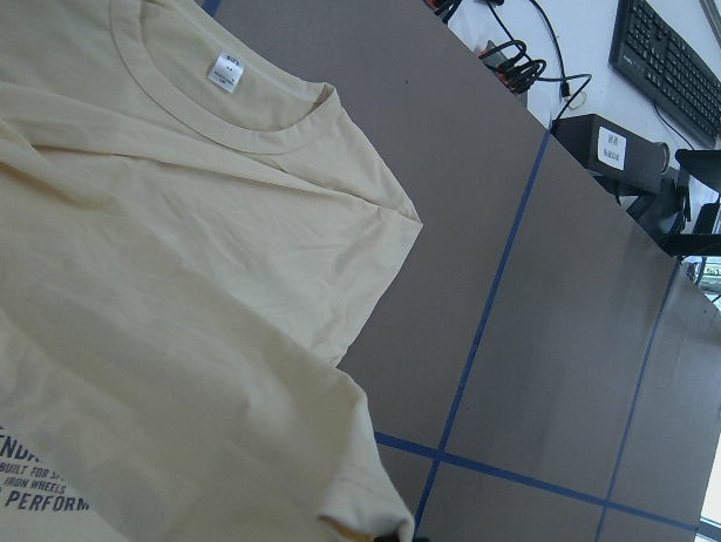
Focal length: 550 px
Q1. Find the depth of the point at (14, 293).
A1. 11.6 inches.

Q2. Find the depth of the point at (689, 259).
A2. 43.2 inches.

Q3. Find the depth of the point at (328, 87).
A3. 18.2 inches.

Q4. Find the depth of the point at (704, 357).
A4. 39.5 inches.

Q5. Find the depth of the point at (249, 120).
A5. 16.7 inches.

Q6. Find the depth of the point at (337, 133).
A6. 18.6 inches.

